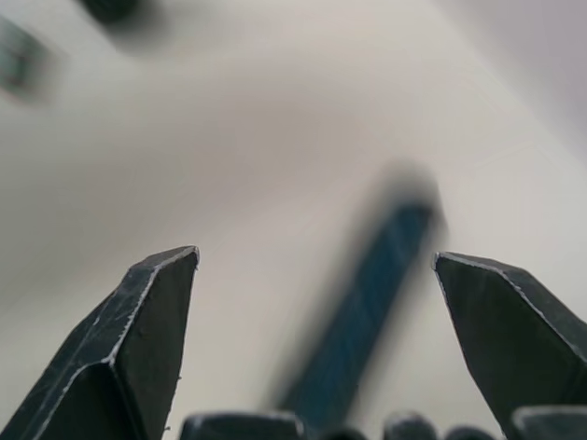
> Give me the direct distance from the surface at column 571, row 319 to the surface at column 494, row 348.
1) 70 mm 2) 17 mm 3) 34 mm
2
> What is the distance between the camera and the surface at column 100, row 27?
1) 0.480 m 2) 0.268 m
2
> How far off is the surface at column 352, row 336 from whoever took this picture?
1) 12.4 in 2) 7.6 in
2
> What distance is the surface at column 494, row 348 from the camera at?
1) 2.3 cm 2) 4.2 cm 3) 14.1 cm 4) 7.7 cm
4
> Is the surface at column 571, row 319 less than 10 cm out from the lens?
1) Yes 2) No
1
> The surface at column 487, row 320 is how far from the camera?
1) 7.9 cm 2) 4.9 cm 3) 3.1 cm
1
